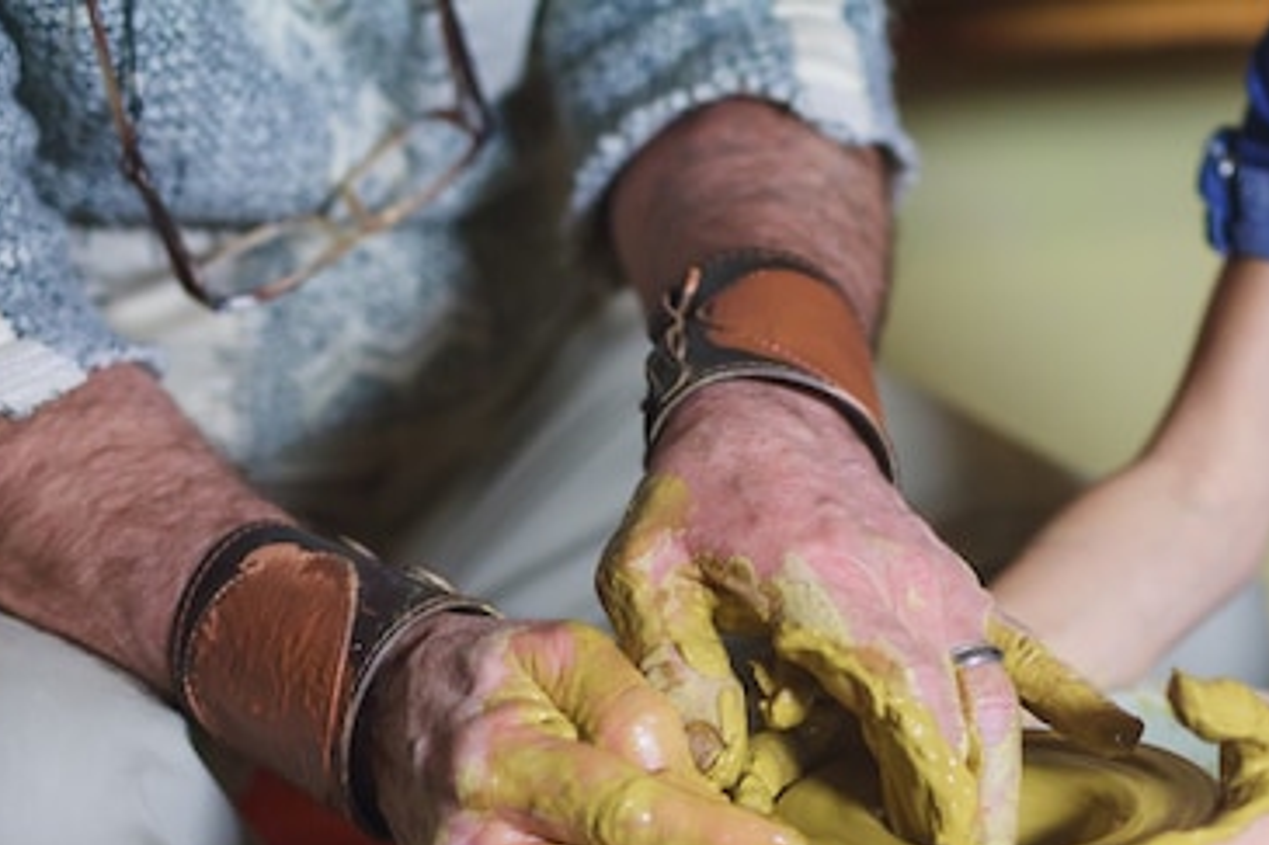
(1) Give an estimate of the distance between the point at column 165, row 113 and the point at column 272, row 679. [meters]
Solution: The point at column 165, row 113 and the point at column 272, row 679 are 0.32 metres apart.
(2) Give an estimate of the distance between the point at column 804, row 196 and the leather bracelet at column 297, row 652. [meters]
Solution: The point at column 804, row 196 and the leather bracelet at column 297, row 652 are 0.36 metres apart.
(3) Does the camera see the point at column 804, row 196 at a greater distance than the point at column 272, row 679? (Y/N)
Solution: Y
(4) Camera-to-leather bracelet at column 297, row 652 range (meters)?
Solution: The leather bracelet at column 297, row 652 has a depth from the camera of 1.42 metres.
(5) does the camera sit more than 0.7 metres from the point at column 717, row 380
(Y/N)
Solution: Y
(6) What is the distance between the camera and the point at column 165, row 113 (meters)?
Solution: The point at column 165, row 113 appears at a camera distance of 1.63 metres.
